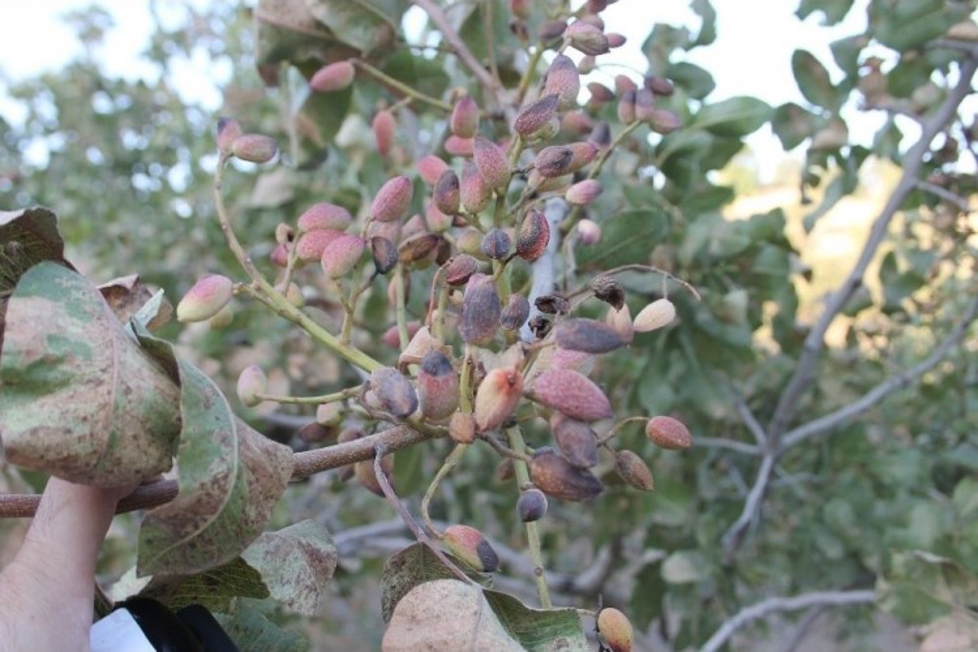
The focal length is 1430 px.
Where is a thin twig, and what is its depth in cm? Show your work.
Position in the image: (408, 517)
Endpoints: (374, 449), (467, 583)
Size in pixels = √((467 - 374)² + (583 - 449)²) = 163 px
True size ≈ 4.8 cm
Depth = focal length · true size / size in pixels = 1430 · 4.8 / 163 = 42.1 cm
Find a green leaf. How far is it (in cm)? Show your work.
Position in the image: (210, 480)
Endpoints: (205, 569), (213, 381)
Size in pixels = √((213 - 205)² + (569 - 381)²) = 188 px
True size ≈ 5.2 cm
Depth = focal length · true size / size in pixels = 1430 · 5.2 / 188 = 39.6 cm
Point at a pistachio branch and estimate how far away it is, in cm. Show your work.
Position in the image: (277, 296)
Endpoints: (214, 174), (365, 369)
Size in pixels = √((365 - 214)² + (369 - 174)²) = 247 px
True size ≈ 8.1 cm
Depth = focal length · true size / size in pixels = 1430 · 8.1 / 247 = 46.9 cm
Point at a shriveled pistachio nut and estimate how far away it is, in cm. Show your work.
Position in the image: (497, 398)
Endpoints: (480, 430), (513, 368)
Size in pixels = √((513 - 480)² + (430 - 368)²) = 70 px
True size ≈ 2.0 cm
Depth = focal length · true size / size in pixels = 1430 · 2.0 / 70 = 40.9 cm
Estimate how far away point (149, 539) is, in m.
0.387
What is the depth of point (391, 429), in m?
0.439
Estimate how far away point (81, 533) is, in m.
0.413
